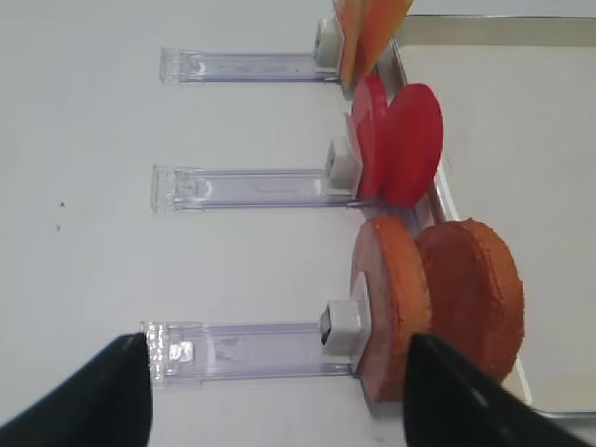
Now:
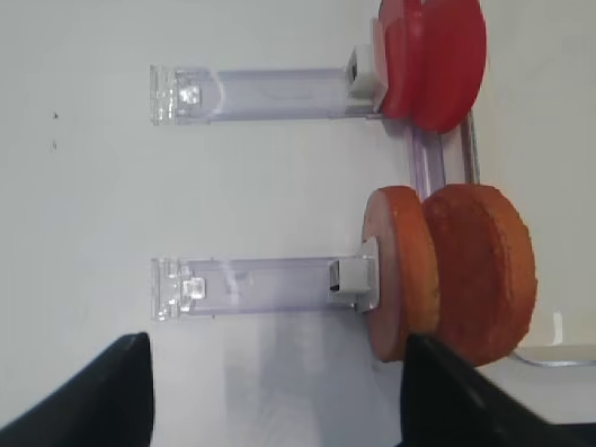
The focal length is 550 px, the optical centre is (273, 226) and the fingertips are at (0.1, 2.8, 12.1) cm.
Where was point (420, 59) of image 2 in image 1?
[388, 140]
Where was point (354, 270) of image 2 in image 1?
[345, 312]
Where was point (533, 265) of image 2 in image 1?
[514, 266]
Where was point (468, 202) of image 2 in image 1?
[445, 229]
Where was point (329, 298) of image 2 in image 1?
[321, 356]
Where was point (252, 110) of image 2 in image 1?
[244, 200]
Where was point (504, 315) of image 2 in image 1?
[496, 315]
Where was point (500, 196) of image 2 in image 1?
[473, 221]
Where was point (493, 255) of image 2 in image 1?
[475, 261]
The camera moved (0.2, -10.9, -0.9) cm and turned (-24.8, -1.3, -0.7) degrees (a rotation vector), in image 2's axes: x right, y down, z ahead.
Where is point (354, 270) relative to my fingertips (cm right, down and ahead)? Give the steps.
Same point in image 1: (345, 312)
Lens distortion: small
With the camera's turn undone = (345, 312) rotated by (24.8, 1.3, 0.7) degrees = (360, 70)
Shift in y = 70 - 270 = -200 px
Pixels from centre = 70 - 226 = -156 px
Depth = (focal length * move down - pixels from centre * move ahead) / shift = (550 * (-10.9) - (-156) * (-0.9)) / (-200) = (-5995 - 140.4) / (-200) = -6135.4 / (-200) = 30.7 cm
Right of the camera = (x - centre x) * depth / focal length = (354 - 273) * 30.7 / 550 = 4.5 cm
Down from the camera = (y - centre y) * depth / focal length = (270 - 226) * 30.7 / 550 = 2.5 cm
Offset = (right, down, depth) - fingertips = (4.5, 2.5, 30.7) - (0.1, 2.8, 12.1) = (4.4, -0.3, 18.6) cm
Would closing now pinch that exact spot? no
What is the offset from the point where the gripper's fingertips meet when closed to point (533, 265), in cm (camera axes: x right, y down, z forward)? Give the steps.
Same point in image 1: (514, 266)
Lens distortion: small
With the camera's turn undone = (514, 266) rotated by (24.8, 1.3, 0.7) degrees = (546, 21)
Shift in y = 21 - 265 = -244 px
Pixels from centre = 21 - 226 = -205 px
Depth = (focal length * move down - pixels from centre * move ahead) / shift = (550 * (-10.9) - (-205) * (-0.9)) / (-244) = (-5995 - 184.5) / (-244) = -6179.5 / (-244) = 25.3 cm
Right of the camera ≈ 11.8 cm
Down from the camera ≈ 1.7 cm
Offset = (right, down, depth) - fingertips = (11.8, 1.7, 25.3) - (0.1, 2.8, 12.1) = (11.7, -1.1, 13.2) cm
Would closing now pinch that exact spot? no
